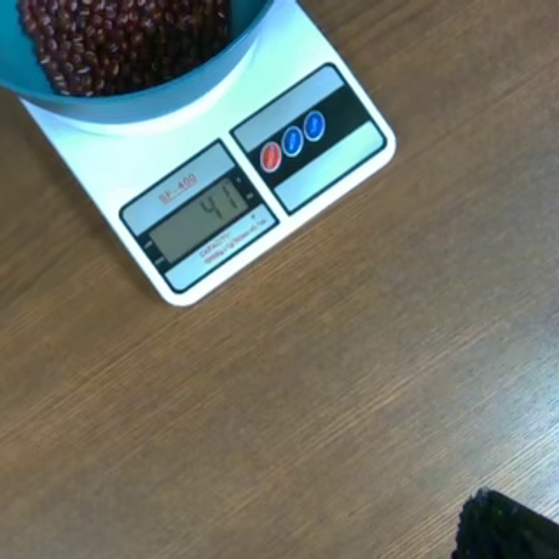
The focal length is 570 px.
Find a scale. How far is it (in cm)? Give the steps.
Pixel: (210, 177)
Opposite edges: (100, 209), (330, 45)
Size in the image = sqrt((330 - 100)^2 + (209 - 45)^2) = 282 px
Physical size ≈ 15.3 cm
Distance = focal length * physical size / size in the image = 570 * 15.3 / 282 = 30.9 cm
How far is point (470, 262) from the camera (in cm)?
31.4
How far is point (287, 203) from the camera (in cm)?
30.4
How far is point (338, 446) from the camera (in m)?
0.308
